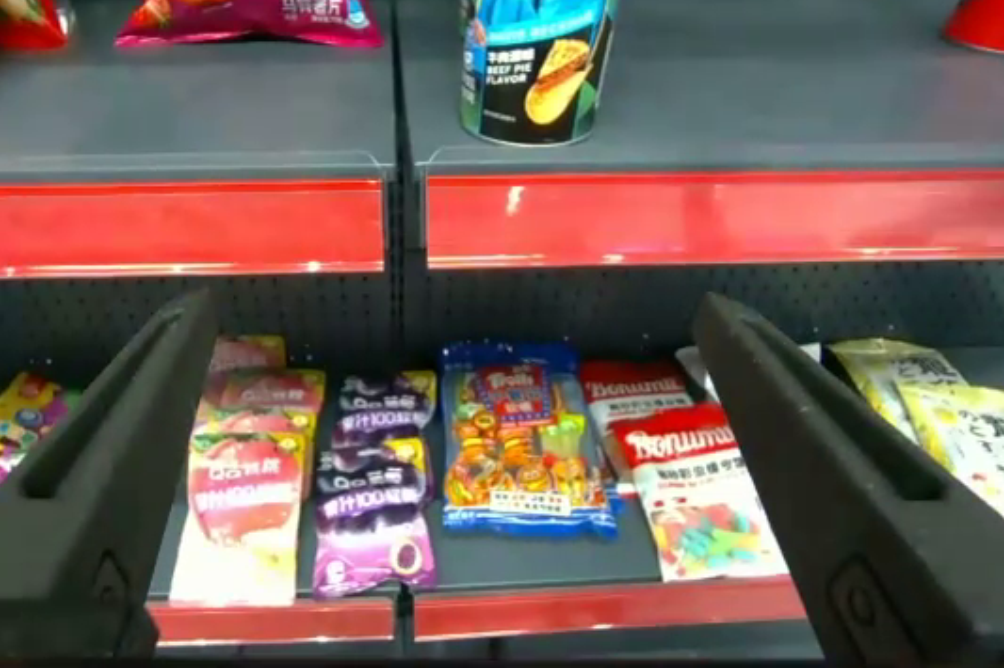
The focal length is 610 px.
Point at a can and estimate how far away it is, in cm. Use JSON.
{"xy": [537, 31], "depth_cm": 24.6}
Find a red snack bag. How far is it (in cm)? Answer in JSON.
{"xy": [712, 537], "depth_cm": 56.7}
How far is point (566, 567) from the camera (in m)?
0.56
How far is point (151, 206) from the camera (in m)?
0.25
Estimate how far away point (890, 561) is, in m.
0.07
